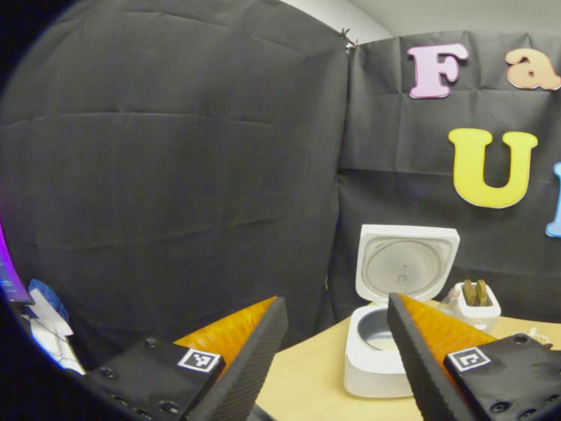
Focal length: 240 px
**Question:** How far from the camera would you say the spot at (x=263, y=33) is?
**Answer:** 78.0 centimeters.

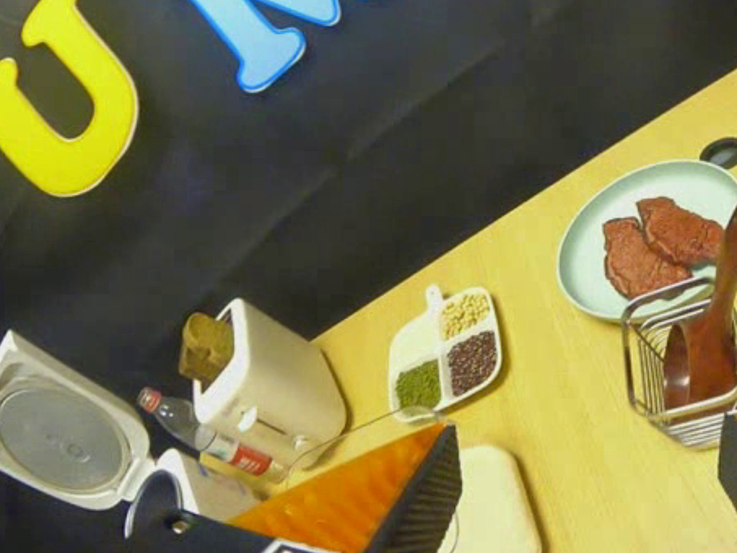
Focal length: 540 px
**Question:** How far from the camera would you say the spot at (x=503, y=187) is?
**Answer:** 74.6 centimeters.

